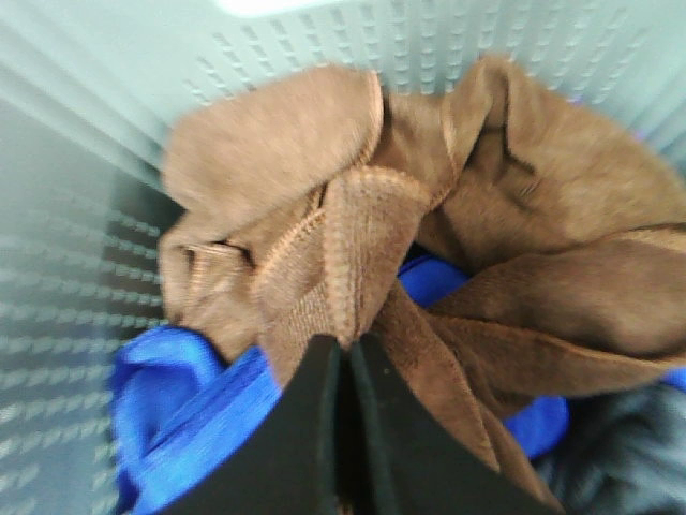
From where this photo was taken, how far away is the blue cloth at 177,396 in cm?
About 21.2 cm.
In the actual world, the spot at 495,256 is how far from the dark grey cloth at 622,460 in cm?
About 8.6 cm.
Does the spot at 513,275 lie beyond 11 cm of the camera?
Yes.
What's nearer the camera in this picture, the spot at 573,328 or the spot at 184,377?
The spot at 573,328.
what is distance of the dark grey cloth at 622,460 to the camera
(in cm)
About 19.5 cm.
